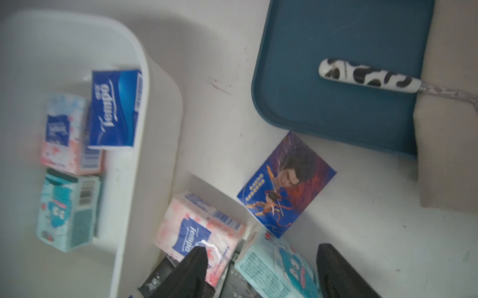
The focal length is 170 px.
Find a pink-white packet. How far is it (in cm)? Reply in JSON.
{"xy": [195, 225], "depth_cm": 15.2}
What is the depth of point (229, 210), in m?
0.168
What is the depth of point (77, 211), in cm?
17.2
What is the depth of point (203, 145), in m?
0.172
